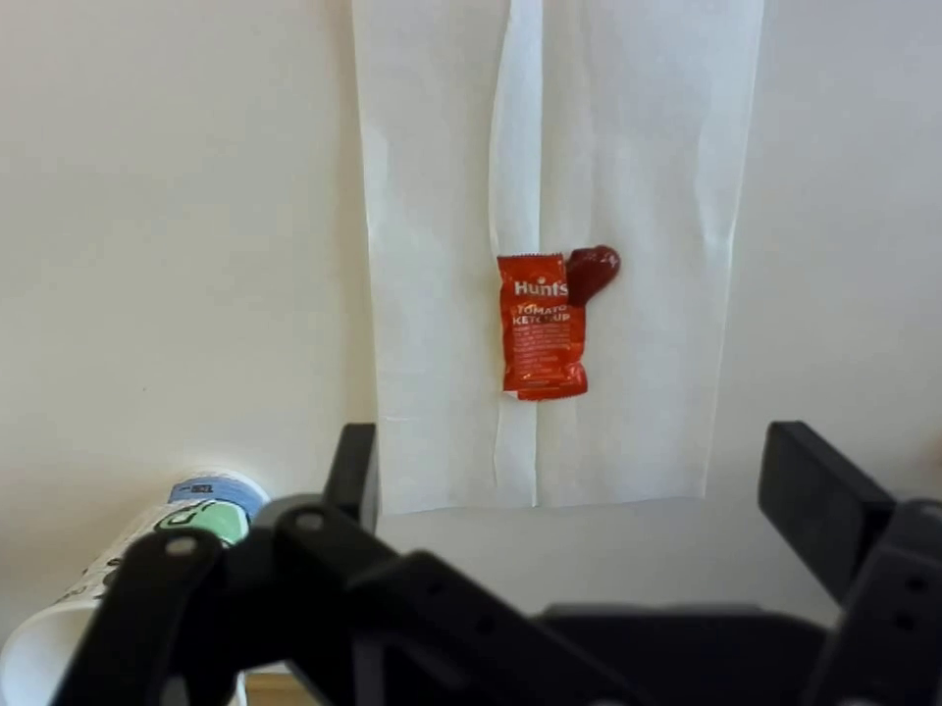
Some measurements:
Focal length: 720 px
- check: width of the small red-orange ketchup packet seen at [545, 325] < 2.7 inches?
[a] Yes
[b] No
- a
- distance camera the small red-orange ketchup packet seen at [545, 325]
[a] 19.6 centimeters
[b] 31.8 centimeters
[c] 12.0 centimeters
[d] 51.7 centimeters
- b
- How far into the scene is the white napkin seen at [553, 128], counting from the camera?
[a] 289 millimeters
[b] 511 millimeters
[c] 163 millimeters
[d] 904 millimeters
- a
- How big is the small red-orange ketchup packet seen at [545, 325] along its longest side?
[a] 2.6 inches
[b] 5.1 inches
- a
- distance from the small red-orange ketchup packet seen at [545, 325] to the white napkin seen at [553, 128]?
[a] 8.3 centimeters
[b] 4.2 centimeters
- a
